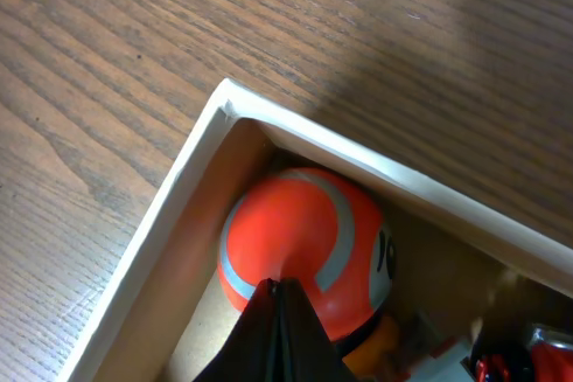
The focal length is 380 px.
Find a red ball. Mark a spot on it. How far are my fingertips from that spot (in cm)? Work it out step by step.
Where the fingertips would meet: at (275, 309), depth ≈ 9.5 cm
Red ball: at (307, 234), depth ≈ 10.2 cm
Ahead = object depth - fingertip depth = 10.2 - 9.5 = 0.7 cm
Right of the fingertips ≈ 0.8 cm
Down from the fingertips ≈ -1.8 cm
Total distance = sqrt(ahead^2 + right^2 + down^2) = sqrt(0.7^2 + 0.8^2 + (-1.8)^2) = 2.1 cm
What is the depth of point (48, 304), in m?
0.177
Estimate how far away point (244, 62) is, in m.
0.173
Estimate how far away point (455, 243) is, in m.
0.160
